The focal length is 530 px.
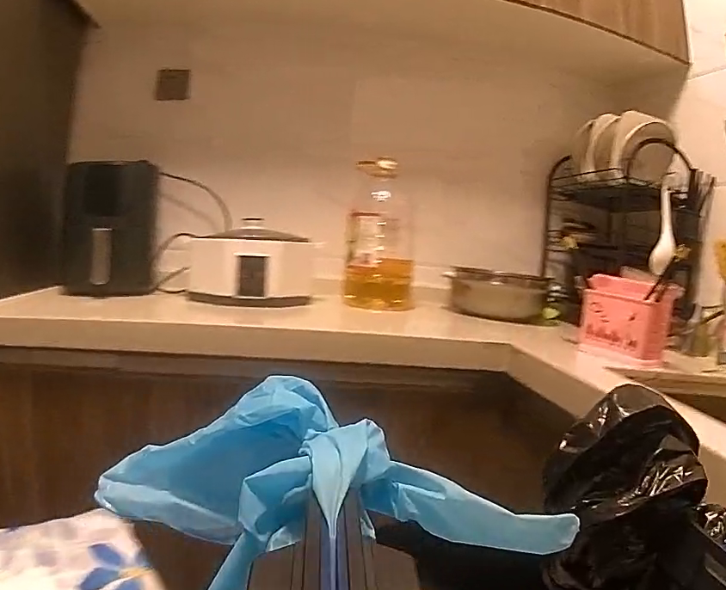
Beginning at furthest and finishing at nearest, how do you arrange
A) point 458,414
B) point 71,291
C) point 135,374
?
point 71,291 > point 458,414 > point 135,374

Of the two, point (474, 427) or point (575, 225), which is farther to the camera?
point (575, 225)

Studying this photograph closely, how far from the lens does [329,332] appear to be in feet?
2.641

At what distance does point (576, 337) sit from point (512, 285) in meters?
0.197

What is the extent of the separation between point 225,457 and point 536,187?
1431mm

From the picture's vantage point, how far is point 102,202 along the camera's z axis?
1.037m

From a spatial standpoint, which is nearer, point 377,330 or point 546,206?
point 377,330

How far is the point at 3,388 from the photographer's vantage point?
743 mm

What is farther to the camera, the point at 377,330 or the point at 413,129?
the point at 413,129

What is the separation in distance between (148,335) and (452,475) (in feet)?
1.828

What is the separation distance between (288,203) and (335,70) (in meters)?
0.383

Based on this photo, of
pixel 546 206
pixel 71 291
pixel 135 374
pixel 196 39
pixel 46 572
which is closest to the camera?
pixel 46 572

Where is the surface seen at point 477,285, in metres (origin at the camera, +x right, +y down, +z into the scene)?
(0.262, -0.026, 1.202)

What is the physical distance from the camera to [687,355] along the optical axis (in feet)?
3.267

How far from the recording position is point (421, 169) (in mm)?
1377

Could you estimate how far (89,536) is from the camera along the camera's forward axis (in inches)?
16.71

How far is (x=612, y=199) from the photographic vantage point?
1.250 meters

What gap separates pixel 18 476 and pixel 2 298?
0.381 metres

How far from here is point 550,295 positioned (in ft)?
4.011

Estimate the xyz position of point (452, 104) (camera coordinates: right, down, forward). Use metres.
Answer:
(0.243, -0.523, 1.372)

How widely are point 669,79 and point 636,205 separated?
394 millimetres

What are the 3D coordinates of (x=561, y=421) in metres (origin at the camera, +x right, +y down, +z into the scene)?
(0.277, 0.168, 0.687)

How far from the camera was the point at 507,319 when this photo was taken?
1.185 m
